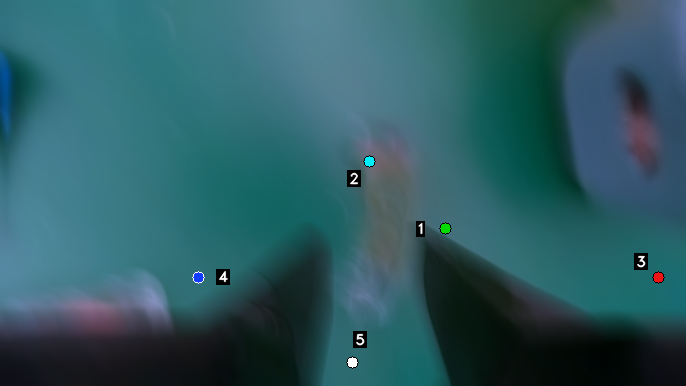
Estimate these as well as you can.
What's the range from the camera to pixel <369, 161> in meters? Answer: 0.150 meters.
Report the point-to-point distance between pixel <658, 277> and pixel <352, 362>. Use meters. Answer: 0.166 meters.
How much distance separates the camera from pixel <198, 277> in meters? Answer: 0.145 meters.
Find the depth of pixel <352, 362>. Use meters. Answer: 0.161 meters.
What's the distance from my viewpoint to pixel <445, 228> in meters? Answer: 0.160 meters.
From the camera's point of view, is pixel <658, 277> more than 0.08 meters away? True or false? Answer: True.
